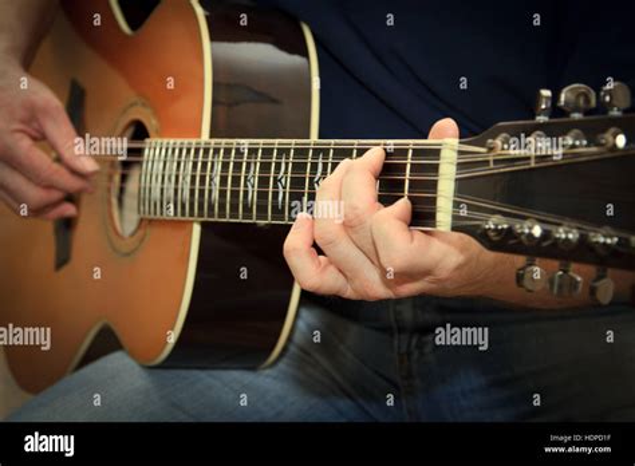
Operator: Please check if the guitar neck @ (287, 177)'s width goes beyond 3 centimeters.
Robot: yes
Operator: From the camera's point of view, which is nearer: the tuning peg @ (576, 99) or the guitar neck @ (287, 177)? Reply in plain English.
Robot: The tuning peg is nearer the lens.
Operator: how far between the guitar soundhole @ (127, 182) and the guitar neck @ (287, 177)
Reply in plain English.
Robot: ~16.5 centimeters
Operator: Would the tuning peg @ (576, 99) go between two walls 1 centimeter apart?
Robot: no
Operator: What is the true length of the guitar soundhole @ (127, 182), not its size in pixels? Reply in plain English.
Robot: Roughly 8.6 centimeters at its longest.
